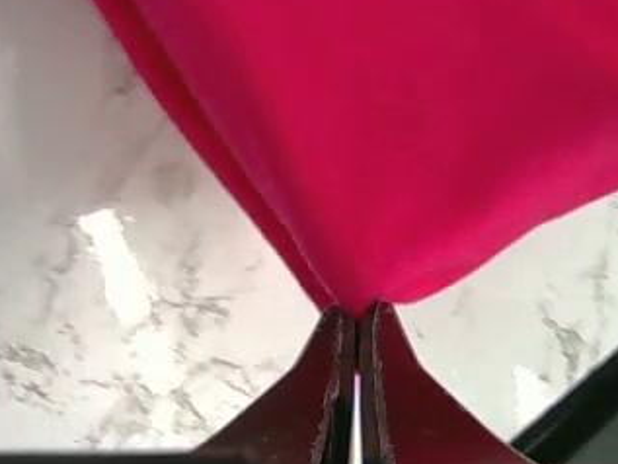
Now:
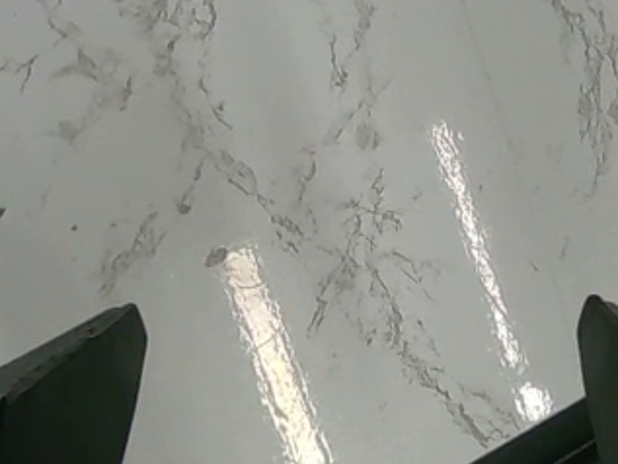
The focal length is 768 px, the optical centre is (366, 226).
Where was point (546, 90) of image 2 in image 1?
hidden
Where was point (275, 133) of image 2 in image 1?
out of view
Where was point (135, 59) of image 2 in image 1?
out of view
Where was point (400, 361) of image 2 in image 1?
out of view
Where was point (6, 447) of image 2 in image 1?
on the gripper
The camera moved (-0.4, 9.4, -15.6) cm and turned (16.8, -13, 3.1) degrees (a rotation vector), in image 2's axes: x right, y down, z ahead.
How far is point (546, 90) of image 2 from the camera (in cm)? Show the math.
Match in image 1: hidden, so can't triangulate
Depth: about 41.7 cm
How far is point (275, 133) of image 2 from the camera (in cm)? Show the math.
Match in image 1: out of view, so can't triangulate
Depth: about 34.6 cm
